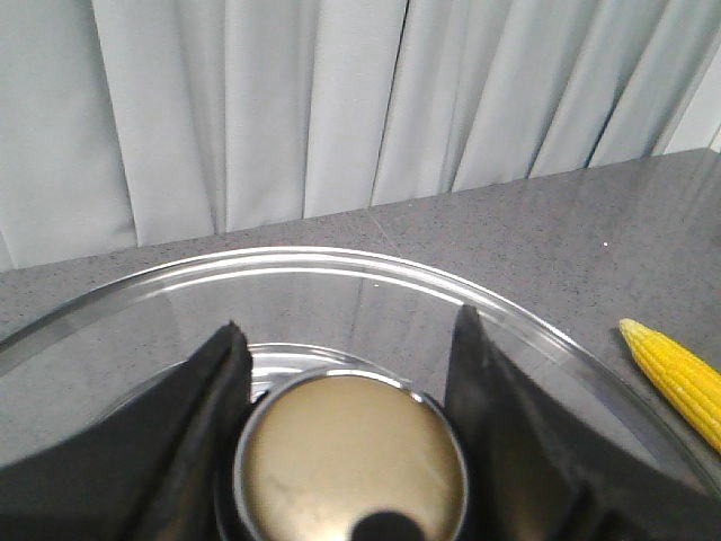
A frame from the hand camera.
Which is closest to the camera between the spot at pixel (659, 186) and the spot at pixel (134, 519)?
[A] the spot at pixel (659, 186)
[B] the spot at pixel (134, 519)
[B]
Need the farther of the spot at pixel (481, 196) and the spot at pixel (409, 448) from the camera.
[A] the spot at pixel (409, 448)
[B] the spot at pixel (481, 196)
[B]
Along the optical axis, what's the offset from the spot at pixel (112, 29) to the spot at pixel (597, 224)?
[A] 309 mm
[B] 1155 mm
[C] 160 mm
[D] 597 mm
[A]
I want to know how far the spot at pixel (637, 523) is from the camera.
[A] 32 mm
[B] 61 mm
[B]
What's the distance between the spot at pixel (637, 523) and the spot at pixel (659, 186)?
[A] 904 mm
[B] 1708 mm
[A]
